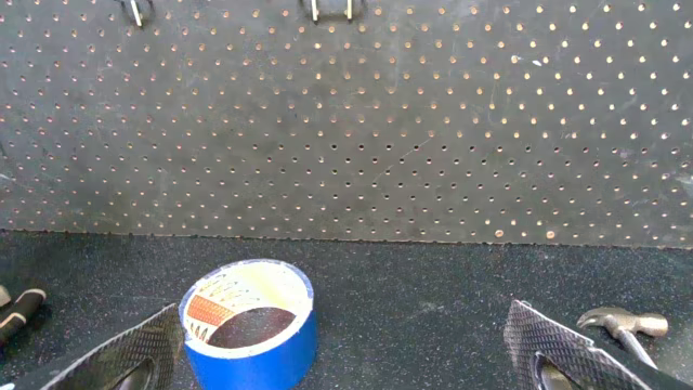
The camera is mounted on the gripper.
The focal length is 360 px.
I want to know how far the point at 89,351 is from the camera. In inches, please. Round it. About 3in.
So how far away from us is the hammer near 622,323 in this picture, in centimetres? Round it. About 26cm.
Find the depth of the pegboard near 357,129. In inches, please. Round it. About 13in.
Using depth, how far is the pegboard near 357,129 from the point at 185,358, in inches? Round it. About 9in.
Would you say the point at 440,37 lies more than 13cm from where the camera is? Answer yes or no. Yes.
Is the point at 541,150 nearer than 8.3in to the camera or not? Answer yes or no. No.
